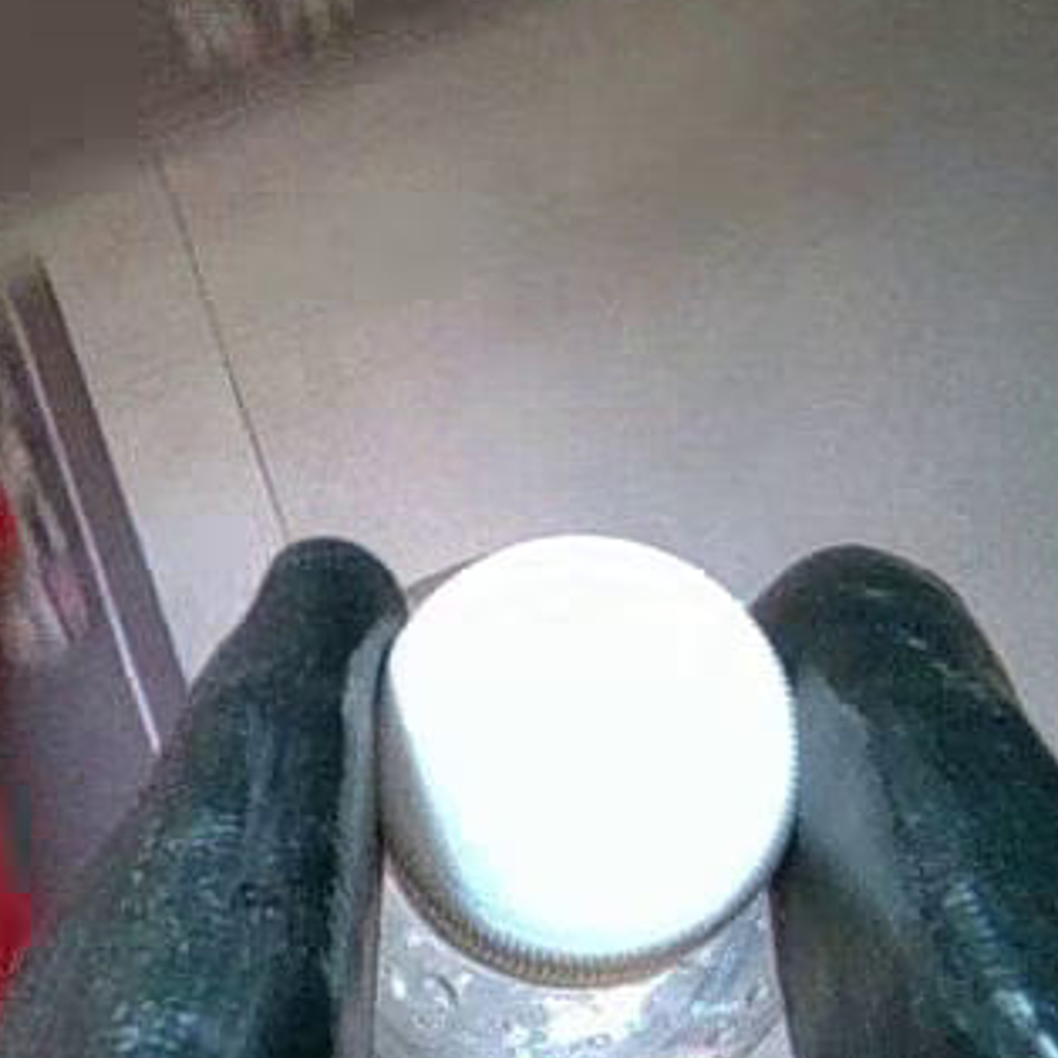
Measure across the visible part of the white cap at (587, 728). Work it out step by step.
Physical size ≈ 2.9 cm
Endpoints: (587, 537), (587, 982)
Size in the image = 982 − 537 = 445 px
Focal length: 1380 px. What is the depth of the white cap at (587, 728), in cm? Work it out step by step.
Depth = focal length × physical size / size in the image = 1380 × 2.9 / 445 = 9.0 cm
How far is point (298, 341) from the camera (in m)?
0.837
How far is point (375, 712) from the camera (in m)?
0.085
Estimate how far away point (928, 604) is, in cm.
9.0
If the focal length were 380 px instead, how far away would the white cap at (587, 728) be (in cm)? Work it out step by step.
Depth = focal length × physical size / size in the image = 380 × 2.9 / 445 = 2.5 cm
